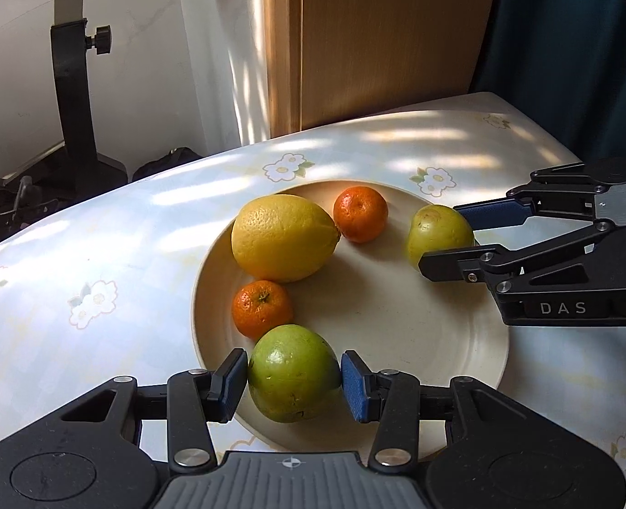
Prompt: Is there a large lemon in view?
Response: yes

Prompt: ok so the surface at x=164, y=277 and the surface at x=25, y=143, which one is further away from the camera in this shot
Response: That would be the surface at x=25, y=143.

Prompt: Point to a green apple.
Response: x=293, y=374

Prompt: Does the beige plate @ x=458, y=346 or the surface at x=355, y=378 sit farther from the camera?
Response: The farther one is the beige plate @ x=458, y=346.

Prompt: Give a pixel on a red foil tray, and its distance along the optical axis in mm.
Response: This image doesn't seem to have a red foil tray in it.

